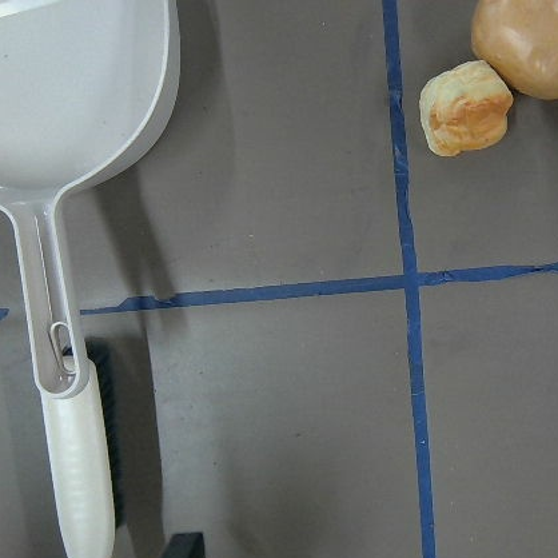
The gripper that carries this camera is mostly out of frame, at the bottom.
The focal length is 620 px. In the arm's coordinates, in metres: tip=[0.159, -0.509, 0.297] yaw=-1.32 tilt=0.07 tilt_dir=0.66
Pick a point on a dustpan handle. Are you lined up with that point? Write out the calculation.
Dustpan handle: pixel (39, 227)
Going straight down, the gripper lands at: (372, 378)
Gap right in the image ≈ -0.210 m
Gap up in the image ≈ 0.112 m
Image right, in the arm's axes = (cos(yaw), sin(yaw)) = (cos(-1.32), sin(-1.32)) = (0.248, -0.969)
Image up, in the arm's axes = (-sin(yaw), cos(yaw)) = (0.969, 0.248)
Move = gap right × image right + gap up × image up = -0.210 × (0.248, -0.969) + 0.112 × (0.969, 0.248) = (0.056, 0.231) m
Goal = tip + move = (0.159, -0.509) + (0.056, 0.231) = (0.215, -0.278) m
Distance to move = √(0.056² + 0.231²) = 0.238 m
Lined up (within 0.02 m)? 0.238 ≥ 0.02, so no
